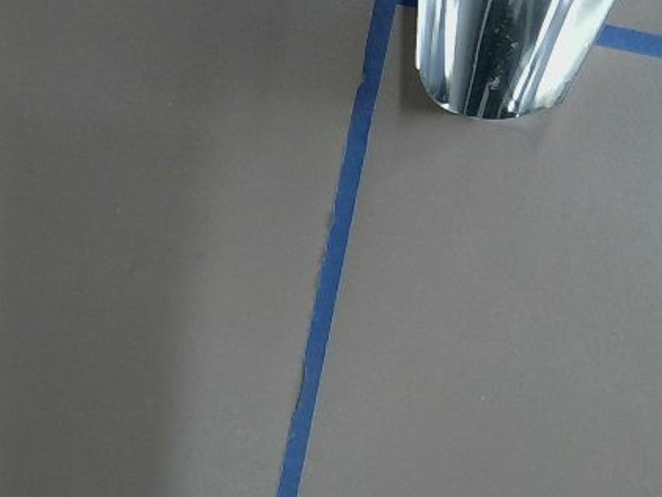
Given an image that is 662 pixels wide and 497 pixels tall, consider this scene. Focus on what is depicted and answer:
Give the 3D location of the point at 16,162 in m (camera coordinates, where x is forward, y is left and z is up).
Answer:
(0.333, 0.147, 0.040)

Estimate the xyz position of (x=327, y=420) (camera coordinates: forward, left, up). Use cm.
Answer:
(35.4, 0.2, -8.3)

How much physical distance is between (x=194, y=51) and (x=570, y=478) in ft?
0.902

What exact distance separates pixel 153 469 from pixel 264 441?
2.18 inches

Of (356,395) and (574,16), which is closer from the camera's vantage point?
(574,16)

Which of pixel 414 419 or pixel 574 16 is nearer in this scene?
pixel 574 16

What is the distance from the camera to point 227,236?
0.343m

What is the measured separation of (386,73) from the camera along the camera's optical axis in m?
0.341

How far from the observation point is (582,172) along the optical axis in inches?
13.84

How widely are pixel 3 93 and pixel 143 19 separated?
7.4cm

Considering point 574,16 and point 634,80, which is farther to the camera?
point 634,80

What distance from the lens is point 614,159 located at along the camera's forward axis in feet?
1.155

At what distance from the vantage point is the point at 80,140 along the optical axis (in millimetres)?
335

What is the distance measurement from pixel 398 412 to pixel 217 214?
0.130 meters

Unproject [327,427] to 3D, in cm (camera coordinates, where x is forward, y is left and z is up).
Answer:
(35.5, 0.2, -8.6)

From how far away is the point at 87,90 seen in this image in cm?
33.3

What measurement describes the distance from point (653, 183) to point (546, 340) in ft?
0.299

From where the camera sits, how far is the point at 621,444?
365 mm

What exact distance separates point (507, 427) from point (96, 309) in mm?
206

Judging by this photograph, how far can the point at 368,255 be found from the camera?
0.348 meters

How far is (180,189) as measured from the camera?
34.0 cm
